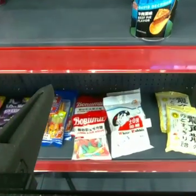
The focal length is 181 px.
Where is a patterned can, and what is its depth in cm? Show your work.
Location: (154, 18)
Endpoints: (131, 16), (173, 20)
Size in the image = sqrt((173 - 131)**2 + (20 - 16)**2) = 42 px
Real size ~ 6.1 cm
Distance from the camera = focal length * real size / size in the image = 181 * 6.1 / 42 = 26.3 cm
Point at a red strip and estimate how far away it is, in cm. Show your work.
Location: (108, 59)
Endpoints: (108, 47), (108, 72)
Size in the image = 72 - 47 = 25 px
Real size ~ 3.8 cm
Distance from the camera = focal length * real size / size in the image = 181 * 3.8 / 25 = 27.5 cm
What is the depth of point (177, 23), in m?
0.311
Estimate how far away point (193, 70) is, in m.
0.278
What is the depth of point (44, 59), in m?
0.271
